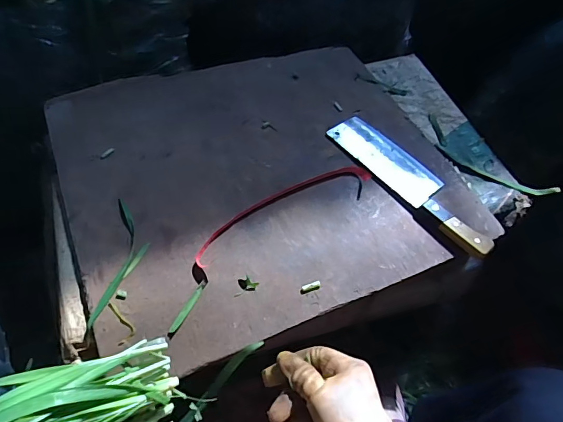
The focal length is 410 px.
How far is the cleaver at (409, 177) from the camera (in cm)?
57.2
